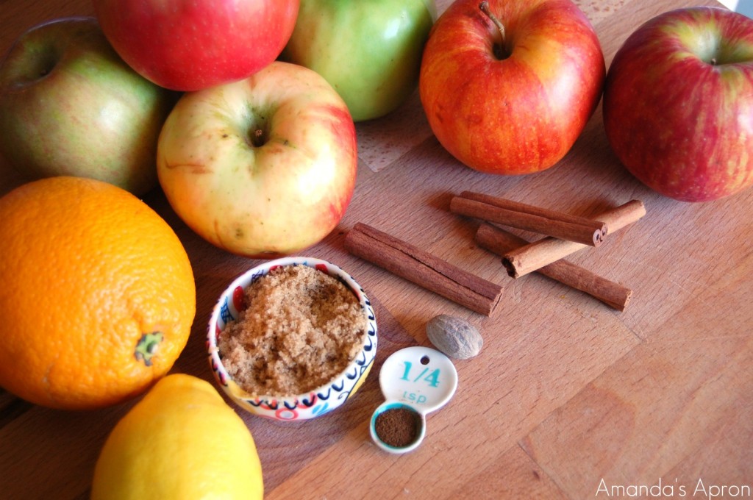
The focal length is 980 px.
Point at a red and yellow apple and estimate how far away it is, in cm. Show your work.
Location: (259, 162)
Edges: (163, 189), (354, 134)
Apparent span = √((354 - 163)² + (189 - 134)²) = 199 px
Actual span ≈ 7.9 cm
Depth = focal length × actual span / apparent span = 980 × 7.9 / 199 = 38.9 cm
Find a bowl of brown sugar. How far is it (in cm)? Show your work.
Location: (291, 338)
Edges: (215, 374), (370, 302)
Apparent span = √((370 - 215)² + (374 - 302)²) = 171 px
Actual span ≈ 6.5 cm
Depth = focal length × actual span / apparent span = 980 × 6.5 / 171 = 37.3 cm
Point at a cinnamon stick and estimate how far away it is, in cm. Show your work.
Location: (529, 218)
Edges: (451, 200), (604, 235)
Apparent span = √((604 - 451)² + (235 - 200)²) = 157 px
Actual span ≈ 6.7 cm
Depth = focal length × actual span / apparent span = 980 × 6.7 / 157 = 41.8 cm
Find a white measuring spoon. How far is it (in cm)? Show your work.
Location: (414, 388)
Edges: (384, 449), (434, 349)
Apparent span = √((434 - 384)² + (449 - 349)²) = 112 px
Actual span ≈ 4.4 cm
Depth = focal length × actual span / apparent span = 980 × 4.4 / 112 = 38.5 cm
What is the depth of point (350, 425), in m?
0.375
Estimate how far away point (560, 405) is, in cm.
37.7
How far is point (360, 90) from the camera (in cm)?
43.5
